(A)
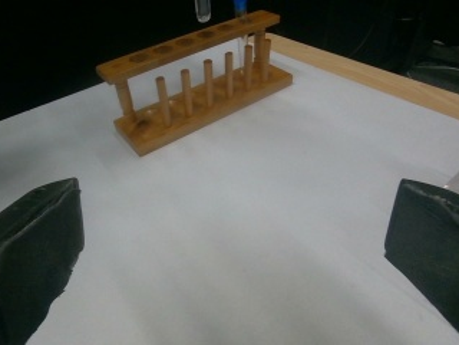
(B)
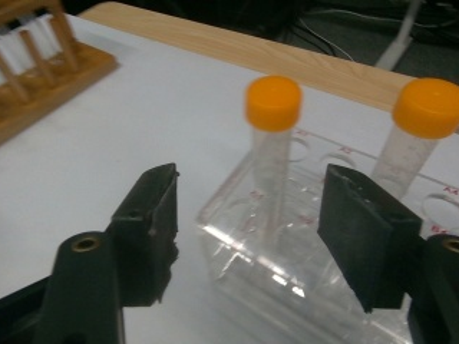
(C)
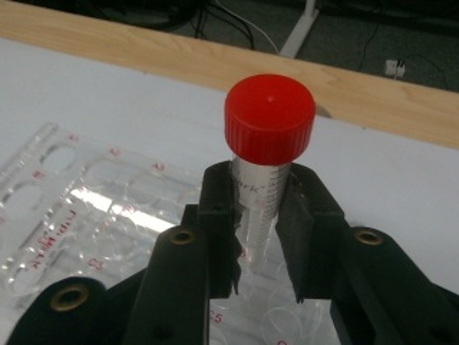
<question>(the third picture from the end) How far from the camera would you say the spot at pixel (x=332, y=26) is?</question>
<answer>The camera is 1.460 m from the spot at pixel (x=332, y=26).</answer>
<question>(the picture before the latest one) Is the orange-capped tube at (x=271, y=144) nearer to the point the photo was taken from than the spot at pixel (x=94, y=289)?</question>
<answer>Nope.</answer>
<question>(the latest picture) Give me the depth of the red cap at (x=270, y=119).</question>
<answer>0.059 m from the camera.</answer>
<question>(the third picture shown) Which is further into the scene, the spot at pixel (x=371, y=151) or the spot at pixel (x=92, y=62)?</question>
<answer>the spot at pixel (x=92, y=62)</answer>
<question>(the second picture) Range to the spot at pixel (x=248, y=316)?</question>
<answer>0.178 m, roughly.</answer>
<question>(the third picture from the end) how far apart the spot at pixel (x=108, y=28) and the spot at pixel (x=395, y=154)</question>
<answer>Close to 0.564 m.</answer>
